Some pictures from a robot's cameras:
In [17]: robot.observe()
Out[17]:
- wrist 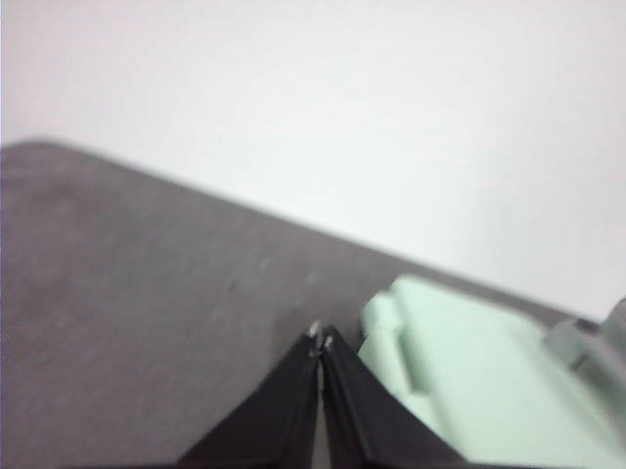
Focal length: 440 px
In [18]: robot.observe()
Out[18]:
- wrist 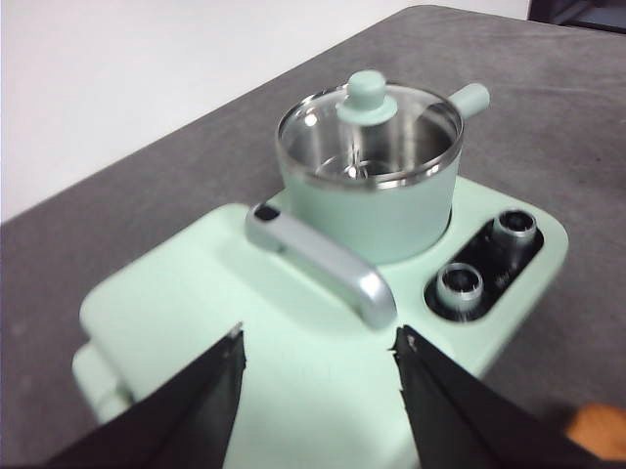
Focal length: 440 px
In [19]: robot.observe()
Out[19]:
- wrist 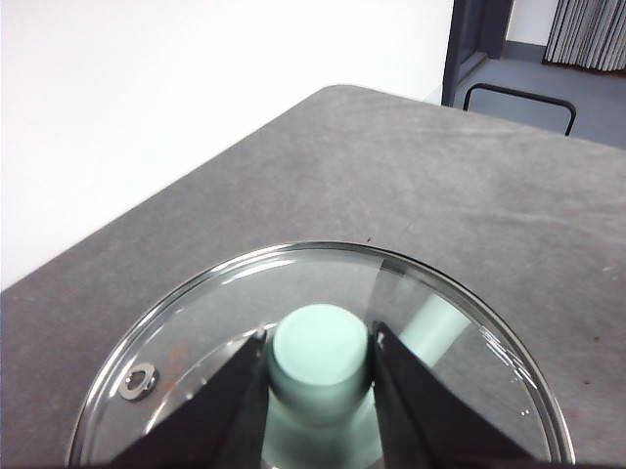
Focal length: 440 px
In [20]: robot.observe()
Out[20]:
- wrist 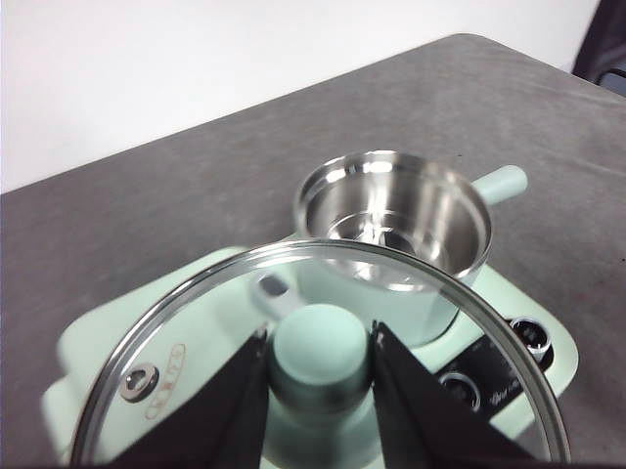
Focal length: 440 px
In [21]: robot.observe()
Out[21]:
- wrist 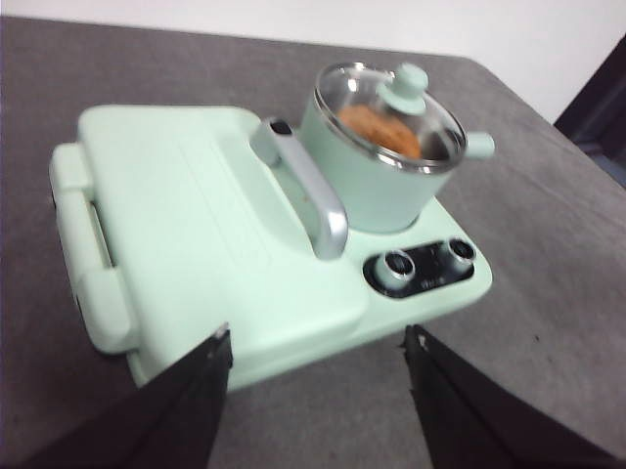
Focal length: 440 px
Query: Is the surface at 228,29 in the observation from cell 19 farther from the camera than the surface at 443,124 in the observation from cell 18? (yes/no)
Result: Yes.
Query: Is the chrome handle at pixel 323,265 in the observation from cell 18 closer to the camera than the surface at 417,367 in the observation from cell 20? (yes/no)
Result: No.
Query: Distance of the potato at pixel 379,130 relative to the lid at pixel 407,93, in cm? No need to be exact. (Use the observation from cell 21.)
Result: 4
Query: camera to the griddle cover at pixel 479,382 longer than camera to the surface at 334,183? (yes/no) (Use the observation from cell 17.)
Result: No.
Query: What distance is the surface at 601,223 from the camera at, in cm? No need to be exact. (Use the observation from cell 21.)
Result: 73
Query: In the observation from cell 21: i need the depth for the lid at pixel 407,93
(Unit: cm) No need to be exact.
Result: 40
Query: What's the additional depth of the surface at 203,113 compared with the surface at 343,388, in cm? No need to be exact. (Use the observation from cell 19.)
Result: 51
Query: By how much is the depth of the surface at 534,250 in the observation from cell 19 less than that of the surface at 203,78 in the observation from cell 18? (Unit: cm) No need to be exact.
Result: 21
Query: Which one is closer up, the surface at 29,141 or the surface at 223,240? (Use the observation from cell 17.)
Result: surface at 223,240
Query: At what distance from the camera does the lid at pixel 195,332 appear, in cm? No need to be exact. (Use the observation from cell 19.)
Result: 18
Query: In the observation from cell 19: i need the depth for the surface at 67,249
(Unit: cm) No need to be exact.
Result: 52
